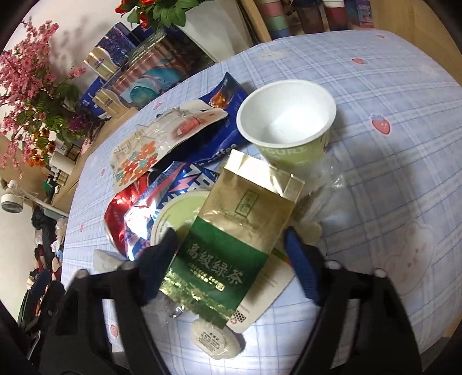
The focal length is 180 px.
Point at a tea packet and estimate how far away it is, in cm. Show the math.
Position in the image: (231, 238)
Edges: (195, 219), (268, 258)
Apparent size = √((268 − 195)² + (258 − 219)²) = 83 px
Physical size ≈ 5.2 cm
Distance from the camera = focal length × physical size ÷ apparent size = 180 × 5.2 ÷ 83 = 11.3 cm
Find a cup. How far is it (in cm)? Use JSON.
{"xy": [288, 117], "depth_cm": 17.4}
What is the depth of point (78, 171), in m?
0.716
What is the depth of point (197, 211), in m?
0.125
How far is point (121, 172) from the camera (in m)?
0.200
